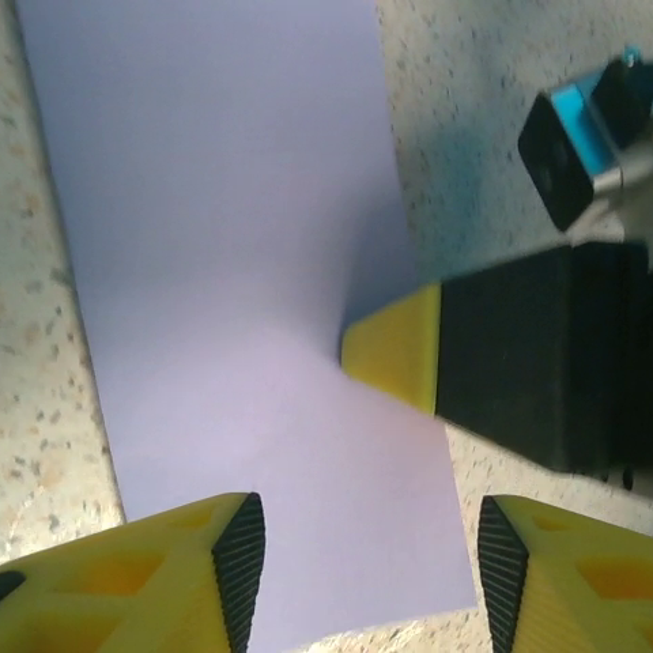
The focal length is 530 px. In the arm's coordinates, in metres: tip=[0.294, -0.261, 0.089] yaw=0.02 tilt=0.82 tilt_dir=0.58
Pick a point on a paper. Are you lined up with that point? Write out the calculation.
Paper: at (219, 142)
Where the gripper would land if lowered straight down: (188, 430)
Offset right in the image ≈ 0.011 m
Offset up in the image ≈ 0.082 m
Image right, in the arm's axes = (cos(yaw), sin(yaw)) = (cos(0.02), sin(0.02)) = (1.000, 0.020)
Image up, in the arm's axes = (-sin(yaw), cos(yaw)) = (-0.020, 1.000)
Move = offset right · image right + offset up · image up = 0.011 · (1.000, 0.020) + 0.082 · (-0.020, 1.000) = (0.009, 0.082) m
Goal = tip + move = (0.294, -0.261) + (0.009, 0.082) = (0.303, -0.179) m
Distance to move = √(0.009² + 0.082²) = 0.082 m
Lined up (within 0.02 m)? 0.082 ≥ 0.02, so no
